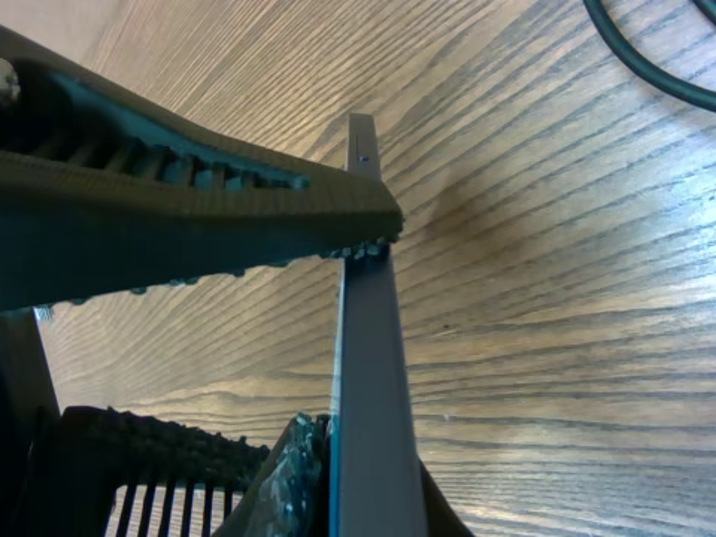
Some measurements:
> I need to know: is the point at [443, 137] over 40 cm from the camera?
no
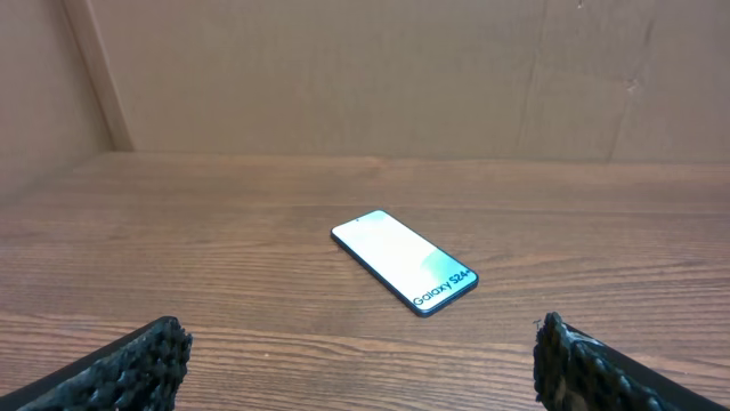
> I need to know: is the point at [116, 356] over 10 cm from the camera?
no
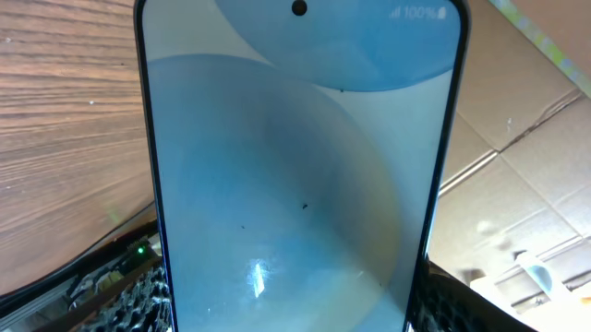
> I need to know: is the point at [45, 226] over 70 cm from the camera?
no
